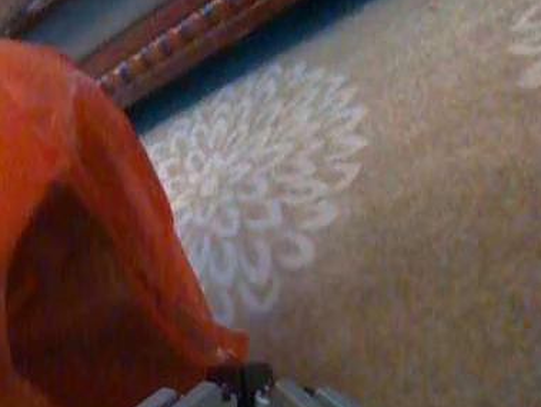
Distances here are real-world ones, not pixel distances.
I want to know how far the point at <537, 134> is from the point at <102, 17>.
59.4cm
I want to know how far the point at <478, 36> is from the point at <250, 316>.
36.5cm
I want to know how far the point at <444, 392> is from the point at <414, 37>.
39.6cm
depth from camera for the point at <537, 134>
45.6cm
